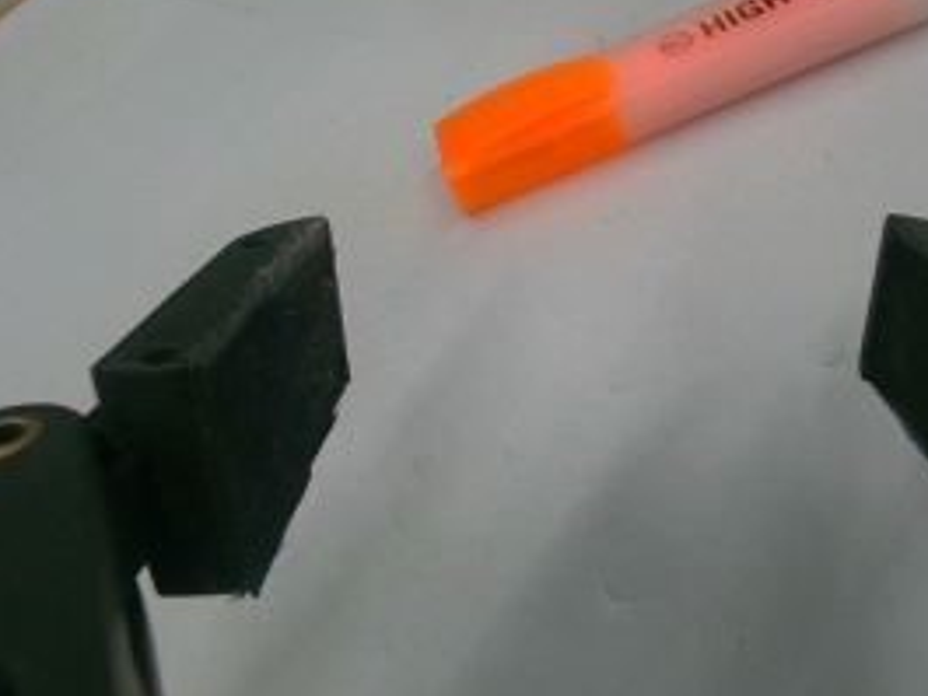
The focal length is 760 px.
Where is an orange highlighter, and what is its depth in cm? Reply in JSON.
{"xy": [709, 54], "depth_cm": 15.9}
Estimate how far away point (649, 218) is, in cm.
15.6
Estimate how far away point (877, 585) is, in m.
0.11
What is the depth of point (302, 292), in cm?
9.6
